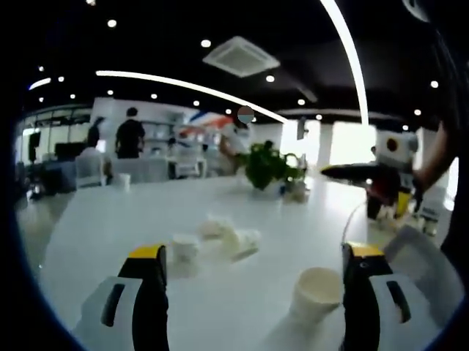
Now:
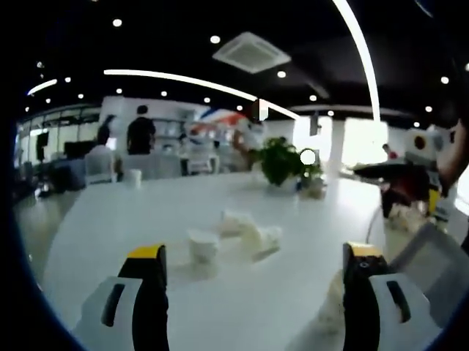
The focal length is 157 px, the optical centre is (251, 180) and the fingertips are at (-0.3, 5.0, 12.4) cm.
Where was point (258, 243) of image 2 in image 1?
[236, 245]
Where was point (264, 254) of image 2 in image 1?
[242, 255]
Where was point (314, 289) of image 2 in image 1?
[289, 289]
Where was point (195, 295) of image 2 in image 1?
[177, 291]
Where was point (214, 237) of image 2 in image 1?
[195, 238]
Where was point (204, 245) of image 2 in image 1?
[185, 245]
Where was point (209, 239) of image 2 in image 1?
[190, 240]
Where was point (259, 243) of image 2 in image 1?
[236, 246]
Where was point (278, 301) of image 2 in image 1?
[253, 299]
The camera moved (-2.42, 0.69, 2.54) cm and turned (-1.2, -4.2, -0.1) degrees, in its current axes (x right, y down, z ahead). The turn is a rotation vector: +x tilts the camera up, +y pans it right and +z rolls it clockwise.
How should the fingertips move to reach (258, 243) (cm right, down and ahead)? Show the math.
Same point in image 1: (236, 245)
Lens distortion: too large to triangulate
Depth ≈ 31.3 cm
Right of the camera ≈ 1.5 cm
Down from the camera ≈ 13.4 cm
From the fingertips = (right, down, depth) - fingertips = (1.5, 13.4, 31.3) - (-0.3, 5.0, 12.4) = (1.8, 8.4, 18.9) cm
Between the fingers? no
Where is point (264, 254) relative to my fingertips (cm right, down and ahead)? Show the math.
Same point in image 1: (242, 255)
Lens distortion: too large to triangulate
Depth ≈ 33.9 cm
Right of the camera ≈ 3.0 cm
Down from the camera ≈ 17.5 cm
From the fingertips = (right, down, depth) - fingertips = (3.0, 17.5, 33.9) - (-0.3, 5.0, 12.4) = (3.3, 12.5, 21.5) cm
Between the fingers? no
